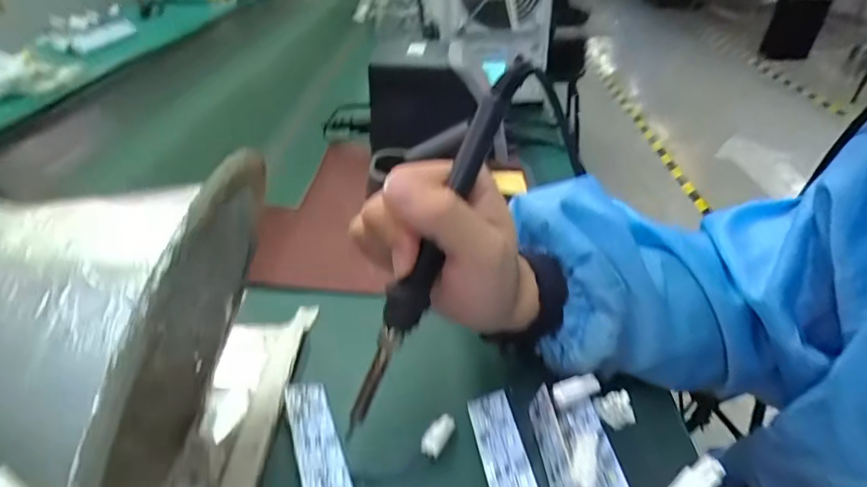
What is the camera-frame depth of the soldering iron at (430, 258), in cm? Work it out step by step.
Edges: (527, 60), (348, 428)
Real size across the view ≈ 19.7 cm
Size in pixels = √((527 − 348)² + (428 − 60)²) = 409 px
Focal length ≈ 510 px
Depth = focal length × real size / size in pixels = 510 × 19.7 / 409 = 24.6 cm
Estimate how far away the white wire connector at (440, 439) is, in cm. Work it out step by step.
Edges: (449, 414), (424, 455)
Real size across the view ≈ 2.8 cm
Size in pixels = √((449 − 424)² + (455 − 414)²) = 48 px
Depth = focal length × real size / size in pixels = 510 × 2.8 / 48 = 29.8 cm
